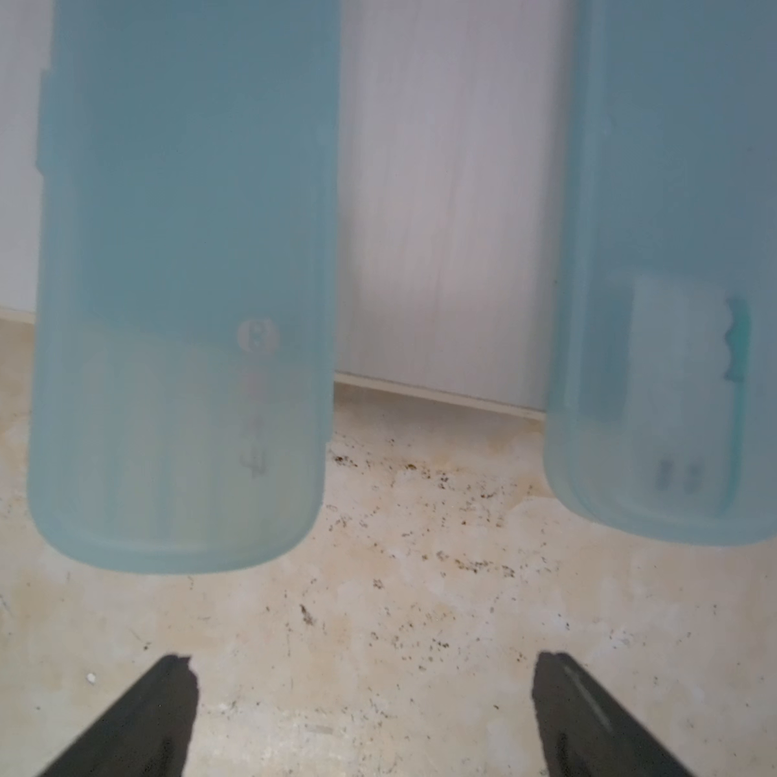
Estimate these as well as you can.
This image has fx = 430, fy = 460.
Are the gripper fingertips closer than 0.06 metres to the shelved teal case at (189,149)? No
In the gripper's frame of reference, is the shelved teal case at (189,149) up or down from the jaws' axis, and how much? Up 0.094 metres
